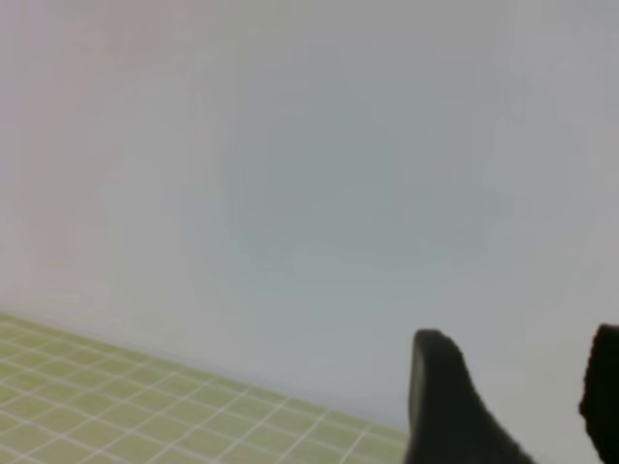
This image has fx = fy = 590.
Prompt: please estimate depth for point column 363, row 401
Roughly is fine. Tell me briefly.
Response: Depth: 24 in.

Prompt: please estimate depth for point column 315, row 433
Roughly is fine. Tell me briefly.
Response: Depth: 22 in.

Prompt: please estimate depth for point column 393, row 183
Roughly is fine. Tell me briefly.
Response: Depth: 22 in.

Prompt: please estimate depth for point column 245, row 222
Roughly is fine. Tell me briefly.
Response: Depth: 25 in.

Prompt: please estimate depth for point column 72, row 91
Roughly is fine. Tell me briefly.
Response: Depth: 28 in.

